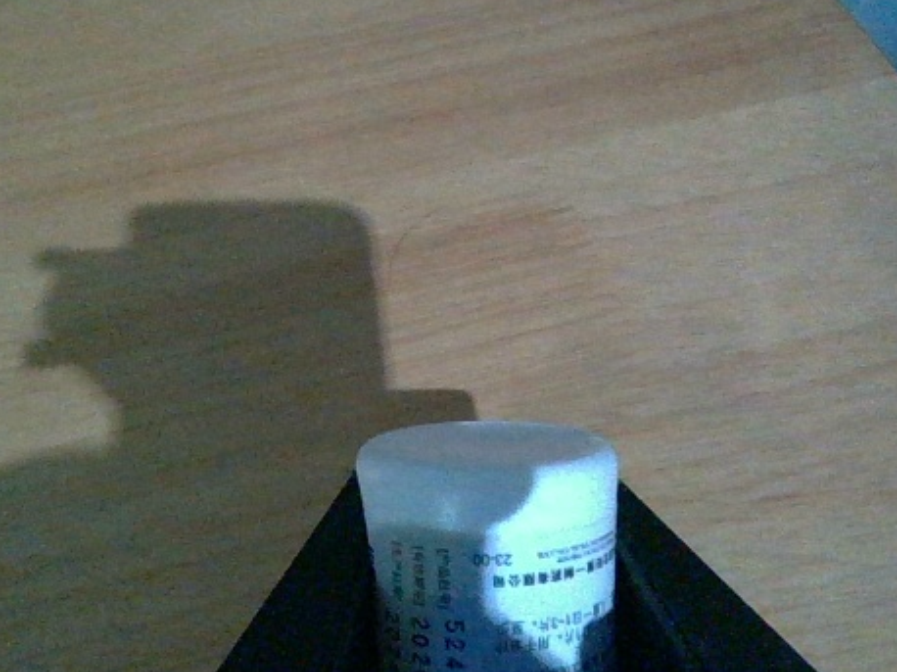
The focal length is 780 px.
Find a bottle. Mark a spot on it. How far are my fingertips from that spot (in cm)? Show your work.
Where the fingertips would meet: pixel (476, 503), depth ~ 10.0 cm
Bottle: pixel (490, 514), depth ~ 7.4 cm
Forward = object depth - fingertip depth = 7.4 - 10.0 = -2.6 cm
Right of the fingertips ~ -0.1 cm
Down from the fingertips ~ -0.5 cm
Distance = sqrt(forward**2 + right**2 + down**2) = sqrt((-2.6)**2 + (-0.1)**2 + (-0.5)**2) = 2.6 cm
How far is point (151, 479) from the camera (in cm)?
13.5
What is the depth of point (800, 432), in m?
0.133
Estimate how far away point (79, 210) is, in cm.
16.5
